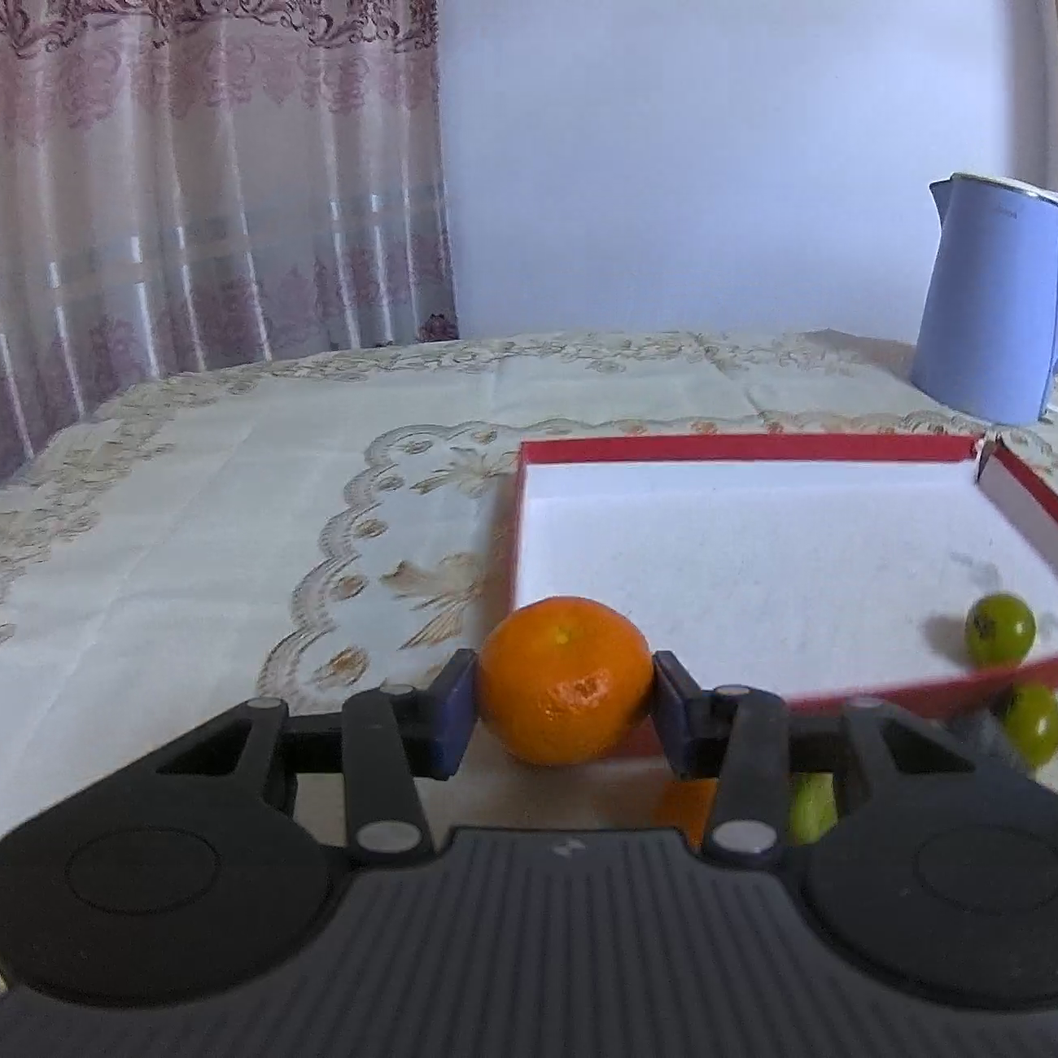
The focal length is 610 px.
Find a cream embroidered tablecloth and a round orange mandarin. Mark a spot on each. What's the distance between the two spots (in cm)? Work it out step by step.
Cream embroidered tablecloth: pixel (220, 530), depth ≈ 33.1 cm
Round orange mandarin: pixel (566, 680), depth ≈ 12.8 cm
Gap in the image plane ≈ 21.6 cm
Depth gap = 33.1 - 12.8 = 20.3 cm
Distance = √(gap in the image plane² + depth gap²) = √(21.6² + 20.3²) = 29.6 cm
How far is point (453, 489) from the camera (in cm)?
36.5
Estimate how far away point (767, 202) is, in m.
1.00
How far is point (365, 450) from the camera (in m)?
0.42
